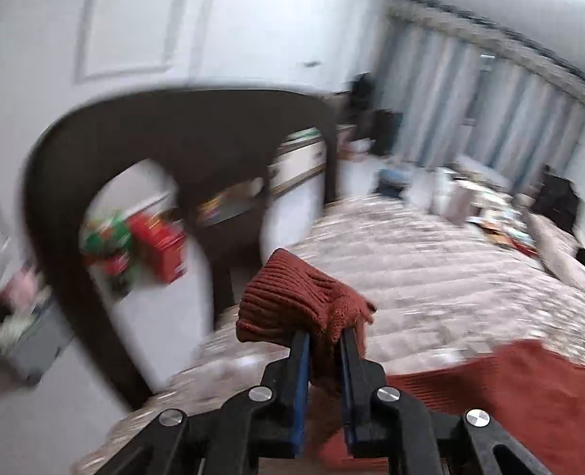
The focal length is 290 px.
Q1. Please tell me the depth of pixel (391, 154) as seen from the camera. Tell me briefly.
A1. The depth of pixel (391, 154) is 3.91 meters.

Q2. what is distance between pixel (222, 192) and pixel (391, 154)
Tell me briefly.
A2. In the real scene, pixel (222, 192) and pixel (391, 154) are separated by 4.09 meters, point to point.

Q3. Which one is more distant from the lens: pixel (222, 192) or pixel (135, 207)? Tell me briefly.
A3. Of the pair pixel (222, 192) and pixel (135, 207), the one farther out is pixel (135, 207).

Q4. Measure the straight-line distance from pixel (183, 26) to pixel (563, 146). Tell me briefly.
A4. A straight line from pixel (183, 26) to pixel (563, 146) would be 4.42 meters long.

Q5. Depth check: which is nearer the camera, pixel (563, 146) or pixel (377, 235)? Tell me briefly.
A5. Of pixel (563, 146) and pixel (377, 235), the shallower in depth is pixel (377, 235).

Q6. How much farther away does pixel (243, 26) sit than pixel (183, 26)? Tell me briefly.
A6. Seen from the camera, pixel (243, 26) lies further off than pixel (183, 26) by about 0.33 meters.

